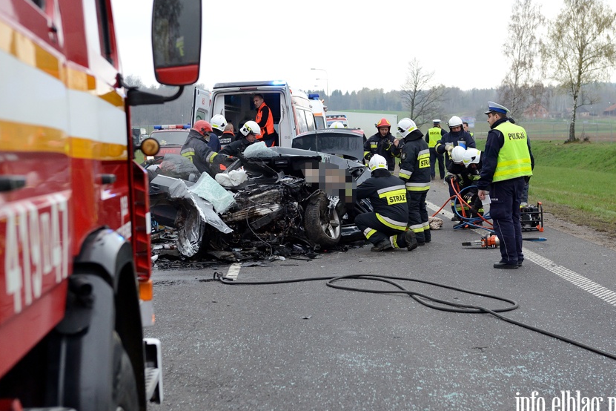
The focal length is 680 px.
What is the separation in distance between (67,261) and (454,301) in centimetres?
496

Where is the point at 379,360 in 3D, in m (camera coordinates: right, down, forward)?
(0.48, 1.04, 4.60)

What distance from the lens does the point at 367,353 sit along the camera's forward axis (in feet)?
15.6

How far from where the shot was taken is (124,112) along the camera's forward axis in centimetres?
296

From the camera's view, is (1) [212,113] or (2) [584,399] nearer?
(2) [584,399]

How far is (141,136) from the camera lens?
49.0 ft

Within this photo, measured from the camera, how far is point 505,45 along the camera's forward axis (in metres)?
56.1

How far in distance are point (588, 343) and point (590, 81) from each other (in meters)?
46.0

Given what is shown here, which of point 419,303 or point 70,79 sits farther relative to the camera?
point 419,303

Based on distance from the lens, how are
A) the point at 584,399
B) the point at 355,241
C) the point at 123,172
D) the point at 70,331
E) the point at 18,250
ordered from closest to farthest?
the point at 18,250 → the point at 70,331 → the point at 123,172 → the point at 584,399 → the point at 355,241

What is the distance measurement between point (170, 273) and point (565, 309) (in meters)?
4.47

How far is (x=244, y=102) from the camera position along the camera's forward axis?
1476 cm

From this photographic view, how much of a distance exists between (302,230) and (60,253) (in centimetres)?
773

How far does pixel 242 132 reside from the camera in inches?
463

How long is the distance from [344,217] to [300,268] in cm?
285

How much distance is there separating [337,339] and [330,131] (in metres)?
8.59

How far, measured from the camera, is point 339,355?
4713mm

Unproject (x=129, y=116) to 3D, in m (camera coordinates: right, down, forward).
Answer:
(-0.80, -0.40, 3.04)

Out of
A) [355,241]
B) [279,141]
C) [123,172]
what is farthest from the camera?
[279,141]

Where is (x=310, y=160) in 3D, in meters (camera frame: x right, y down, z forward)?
(0.04, -0.63, 9.59)

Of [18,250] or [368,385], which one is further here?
[368,385]

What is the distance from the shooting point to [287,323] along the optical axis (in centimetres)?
563

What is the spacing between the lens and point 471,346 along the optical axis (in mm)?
4883
